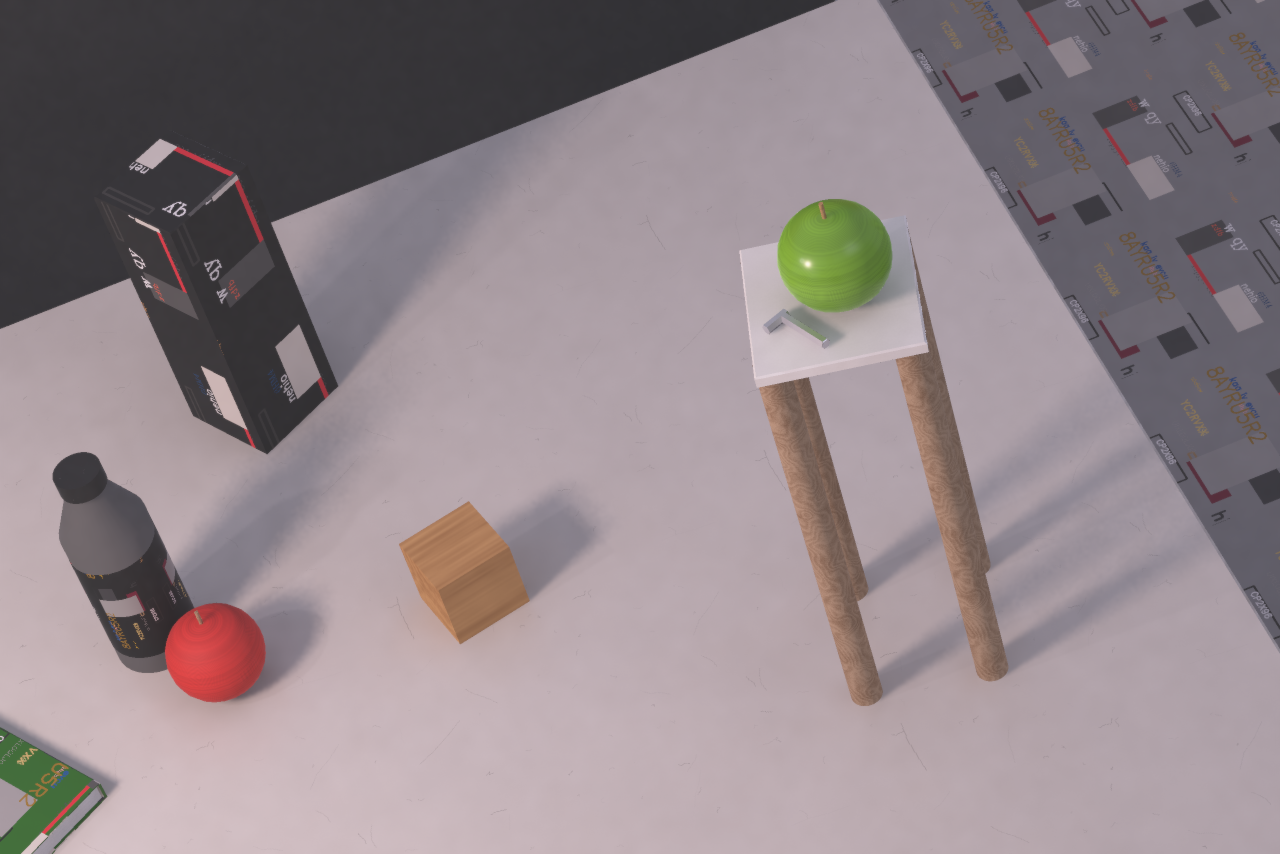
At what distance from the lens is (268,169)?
9.198ft

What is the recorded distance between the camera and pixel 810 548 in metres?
2.08

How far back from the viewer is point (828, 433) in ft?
7.63

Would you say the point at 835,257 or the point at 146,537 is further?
the point at 146,537

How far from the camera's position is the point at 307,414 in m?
2.44

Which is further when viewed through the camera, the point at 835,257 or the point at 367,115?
the point at 367,115

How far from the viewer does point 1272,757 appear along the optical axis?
6.813 ft

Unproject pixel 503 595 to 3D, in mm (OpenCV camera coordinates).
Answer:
(-83, 102, 2272)

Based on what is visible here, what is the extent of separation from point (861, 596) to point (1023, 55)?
1518mm

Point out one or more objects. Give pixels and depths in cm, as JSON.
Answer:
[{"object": "hex key", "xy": [795, 326], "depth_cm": 198.7}, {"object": "bottle", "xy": [119, 562], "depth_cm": 224.8}]

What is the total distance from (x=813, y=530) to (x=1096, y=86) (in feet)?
5.31

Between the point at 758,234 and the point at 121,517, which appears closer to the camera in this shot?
the point at 121,517

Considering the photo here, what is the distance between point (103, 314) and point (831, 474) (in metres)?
0.64

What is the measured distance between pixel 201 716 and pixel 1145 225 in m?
1.42

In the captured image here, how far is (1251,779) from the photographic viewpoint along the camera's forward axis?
81.48 inches

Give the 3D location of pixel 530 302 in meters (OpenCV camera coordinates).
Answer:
(-0.072, -0.082, 2.471)

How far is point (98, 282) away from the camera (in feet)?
9.27

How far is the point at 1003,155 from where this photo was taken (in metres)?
3.56
